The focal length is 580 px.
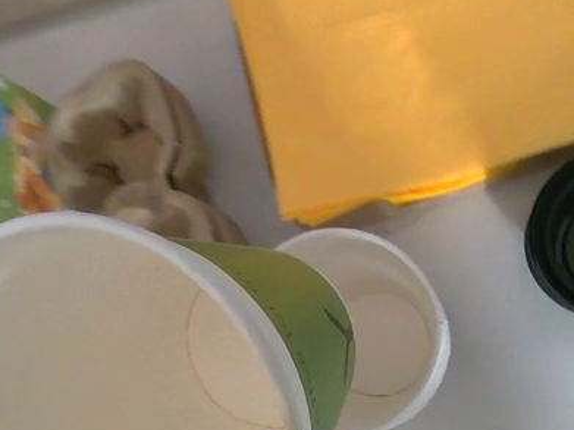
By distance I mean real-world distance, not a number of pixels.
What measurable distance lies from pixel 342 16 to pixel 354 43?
0.069 ft

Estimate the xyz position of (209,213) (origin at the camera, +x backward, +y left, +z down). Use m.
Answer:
(-0.358, 0.048, 0.000)

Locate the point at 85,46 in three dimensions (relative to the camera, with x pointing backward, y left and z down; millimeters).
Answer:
(-533, 181, -151)

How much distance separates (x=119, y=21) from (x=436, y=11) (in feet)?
0.96

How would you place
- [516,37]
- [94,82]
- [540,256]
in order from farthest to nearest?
[94,82], [516,37], [540,256]

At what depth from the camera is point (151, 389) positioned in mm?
153

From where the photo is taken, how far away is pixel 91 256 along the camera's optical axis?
0.13m

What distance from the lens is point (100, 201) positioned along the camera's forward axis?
0.42 meters

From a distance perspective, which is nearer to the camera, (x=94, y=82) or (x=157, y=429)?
(x=157, y=429)

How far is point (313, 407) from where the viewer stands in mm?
104

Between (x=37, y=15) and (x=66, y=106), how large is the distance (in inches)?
7.96

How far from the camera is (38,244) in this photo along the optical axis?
112 mm

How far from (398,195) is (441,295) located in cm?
7.7

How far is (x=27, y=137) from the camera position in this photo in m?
0.45

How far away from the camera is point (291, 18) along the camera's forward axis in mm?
398

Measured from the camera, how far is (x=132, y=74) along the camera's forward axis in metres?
0.41

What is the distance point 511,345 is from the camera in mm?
355

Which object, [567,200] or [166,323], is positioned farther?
[567,200]

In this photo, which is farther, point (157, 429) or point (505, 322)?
point (505, 322)

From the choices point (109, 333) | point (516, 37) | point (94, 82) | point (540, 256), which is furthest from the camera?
point (94, 82)

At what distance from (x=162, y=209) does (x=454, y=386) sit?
21.8 cm

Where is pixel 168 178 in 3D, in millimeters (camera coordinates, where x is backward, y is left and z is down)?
(-374, 76, -23)

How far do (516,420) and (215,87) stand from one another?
33.1 centimetres
